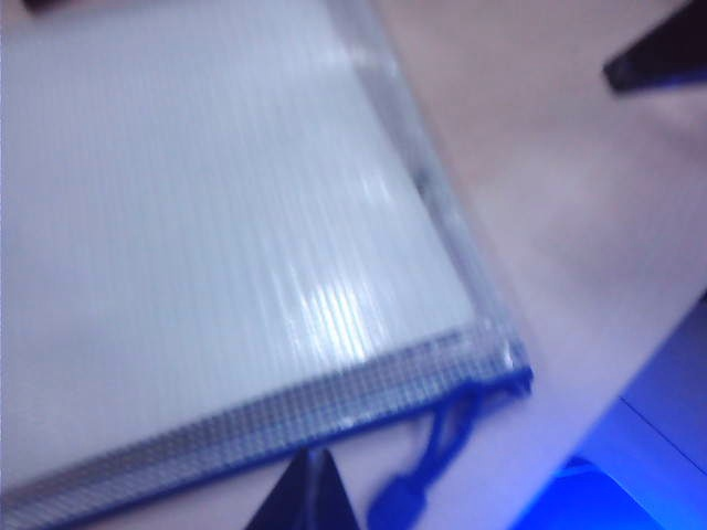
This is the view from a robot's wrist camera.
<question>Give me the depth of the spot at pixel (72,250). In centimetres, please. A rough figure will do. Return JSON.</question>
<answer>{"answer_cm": 20}</answer>
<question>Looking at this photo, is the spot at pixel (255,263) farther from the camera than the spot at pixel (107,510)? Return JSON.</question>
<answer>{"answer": true}</answer>
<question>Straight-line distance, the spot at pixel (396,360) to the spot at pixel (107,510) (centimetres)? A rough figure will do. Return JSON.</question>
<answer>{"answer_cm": 11}</answer>
